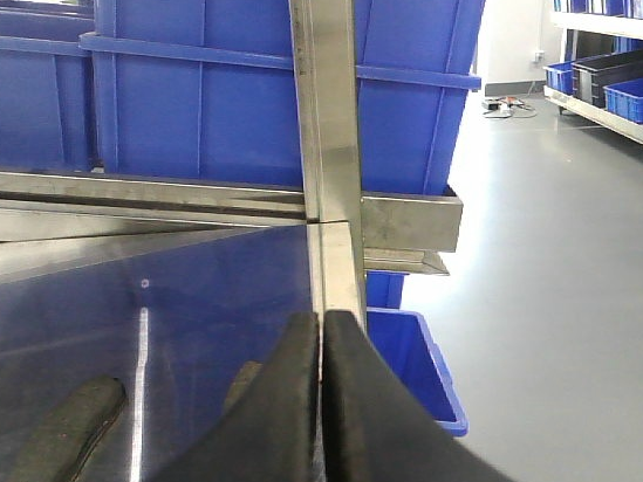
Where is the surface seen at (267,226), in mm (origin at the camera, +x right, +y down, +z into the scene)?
(-63, -18, 686)

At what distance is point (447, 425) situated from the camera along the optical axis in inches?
43.31

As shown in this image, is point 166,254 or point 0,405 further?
point 166,254

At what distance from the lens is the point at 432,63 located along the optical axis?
2.282 feet

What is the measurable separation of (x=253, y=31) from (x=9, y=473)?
511 mm

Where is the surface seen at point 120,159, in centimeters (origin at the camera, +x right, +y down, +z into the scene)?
(-25.2, -10.3, 72.9)

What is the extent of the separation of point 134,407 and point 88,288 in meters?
0.20

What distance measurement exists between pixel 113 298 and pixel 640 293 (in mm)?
2167

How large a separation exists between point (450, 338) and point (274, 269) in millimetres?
1518

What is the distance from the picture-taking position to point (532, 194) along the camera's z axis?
3168 mm

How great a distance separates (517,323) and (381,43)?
62.32 inches

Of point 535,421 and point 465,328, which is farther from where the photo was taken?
point 465,328

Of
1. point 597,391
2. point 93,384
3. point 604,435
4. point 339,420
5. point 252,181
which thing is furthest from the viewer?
point 597,391

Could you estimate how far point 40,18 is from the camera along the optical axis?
0.88 m

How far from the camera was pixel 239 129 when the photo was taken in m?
0.72

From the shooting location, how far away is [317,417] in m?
0.11

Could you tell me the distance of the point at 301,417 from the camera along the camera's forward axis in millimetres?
81

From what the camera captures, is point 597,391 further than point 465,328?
No

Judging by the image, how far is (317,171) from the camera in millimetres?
644

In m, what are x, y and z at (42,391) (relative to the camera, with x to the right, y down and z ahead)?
(-0.192, 0.104, 0.412)

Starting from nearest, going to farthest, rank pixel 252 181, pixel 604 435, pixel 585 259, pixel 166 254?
1. pixel 166 254
2. pixel 252 181
3. pixel 604 435
4. pixel 585 259

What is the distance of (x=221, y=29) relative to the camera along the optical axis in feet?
2.19

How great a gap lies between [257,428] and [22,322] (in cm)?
48.9
